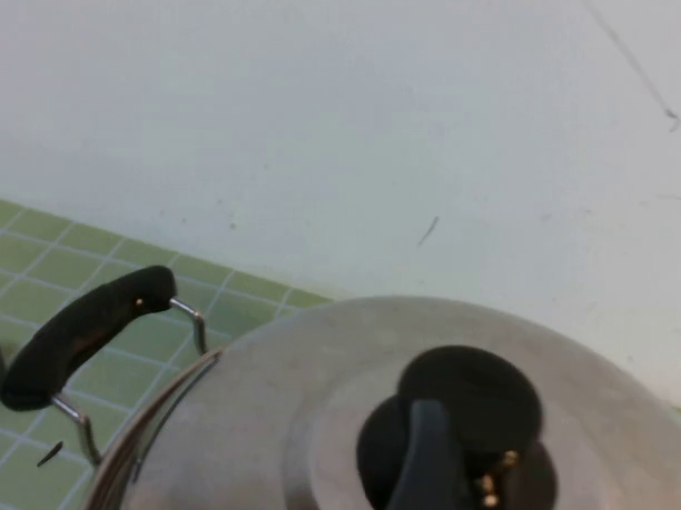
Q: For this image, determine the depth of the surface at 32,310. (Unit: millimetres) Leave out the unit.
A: 469
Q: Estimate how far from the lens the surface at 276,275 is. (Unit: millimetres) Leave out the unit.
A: 520
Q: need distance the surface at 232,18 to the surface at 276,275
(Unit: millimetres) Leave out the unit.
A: 193
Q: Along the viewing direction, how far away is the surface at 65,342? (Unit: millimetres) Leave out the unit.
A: 247
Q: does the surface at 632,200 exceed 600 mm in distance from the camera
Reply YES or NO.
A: NO.
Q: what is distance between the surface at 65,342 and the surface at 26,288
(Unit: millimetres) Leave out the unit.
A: 268
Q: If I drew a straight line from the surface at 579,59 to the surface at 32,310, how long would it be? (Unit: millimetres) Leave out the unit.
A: 381
